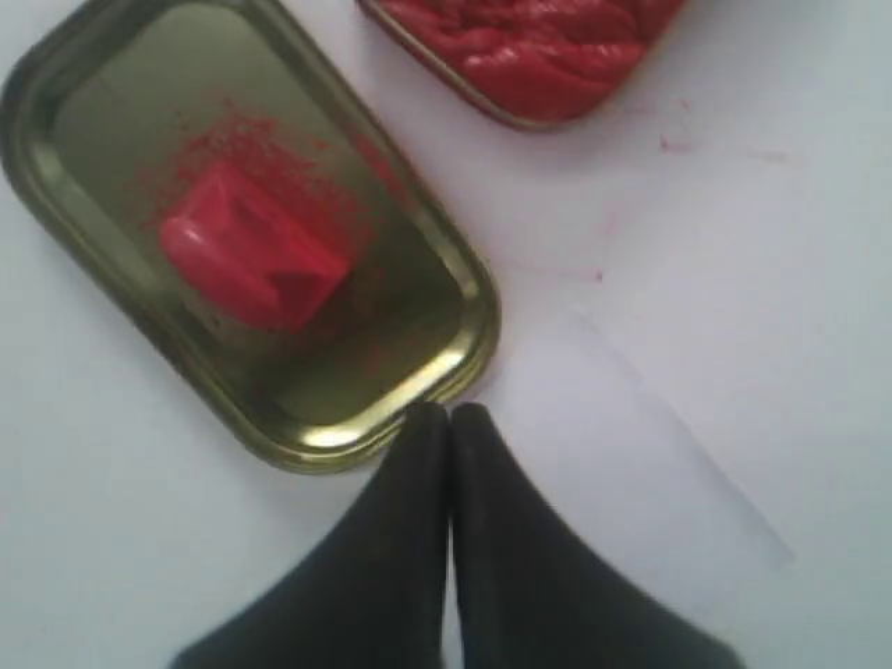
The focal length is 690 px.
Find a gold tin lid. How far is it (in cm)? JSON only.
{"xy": [126, 82], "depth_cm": 18.8}
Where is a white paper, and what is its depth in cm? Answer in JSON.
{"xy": [627, 460], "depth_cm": 20.6}
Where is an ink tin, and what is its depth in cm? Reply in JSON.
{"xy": [545, 49], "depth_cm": 18.1}
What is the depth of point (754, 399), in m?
0.204
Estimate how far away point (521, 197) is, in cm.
19.4
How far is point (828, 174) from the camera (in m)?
0.195
